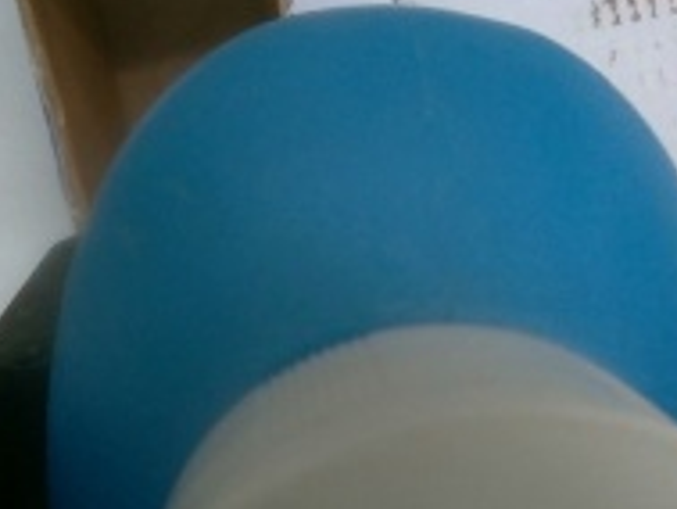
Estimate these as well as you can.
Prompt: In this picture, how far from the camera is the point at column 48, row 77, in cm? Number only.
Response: 29.4

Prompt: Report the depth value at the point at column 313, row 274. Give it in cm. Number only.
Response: 7.8

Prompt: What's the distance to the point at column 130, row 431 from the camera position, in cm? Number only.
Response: 7.9

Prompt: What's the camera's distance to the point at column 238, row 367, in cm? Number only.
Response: 7.6

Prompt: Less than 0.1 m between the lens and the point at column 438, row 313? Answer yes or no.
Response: yes

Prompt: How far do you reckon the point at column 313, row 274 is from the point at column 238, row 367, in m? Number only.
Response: 0.012

